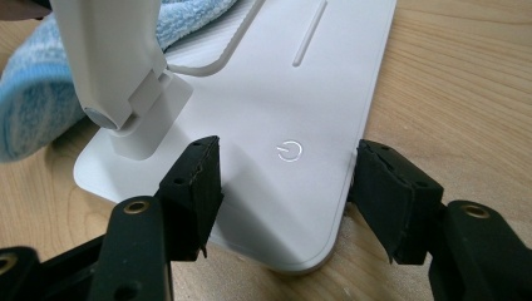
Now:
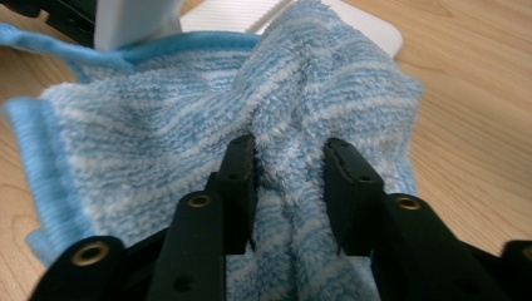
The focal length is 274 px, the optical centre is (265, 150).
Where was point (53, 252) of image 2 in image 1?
hidden
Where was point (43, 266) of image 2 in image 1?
hidden
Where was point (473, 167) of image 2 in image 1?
out of view
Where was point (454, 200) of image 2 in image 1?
out of view
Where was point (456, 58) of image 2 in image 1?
out of view
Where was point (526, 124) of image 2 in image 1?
out of view
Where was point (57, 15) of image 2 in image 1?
moved
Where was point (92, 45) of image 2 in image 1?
moved
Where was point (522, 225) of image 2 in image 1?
out of view
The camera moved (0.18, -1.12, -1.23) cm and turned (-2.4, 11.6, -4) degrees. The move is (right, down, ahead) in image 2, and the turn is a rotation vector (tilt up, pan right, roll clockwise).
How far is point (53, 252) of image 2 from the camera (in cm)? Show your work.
Same point in image 1: hidden, so can't triangulate
Depth ≈ 9.1 cm
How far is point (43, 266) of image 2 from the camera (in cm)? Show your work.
Same point in image 1: hidden, so can't triangulate
Depth ≈ 11.5 cm
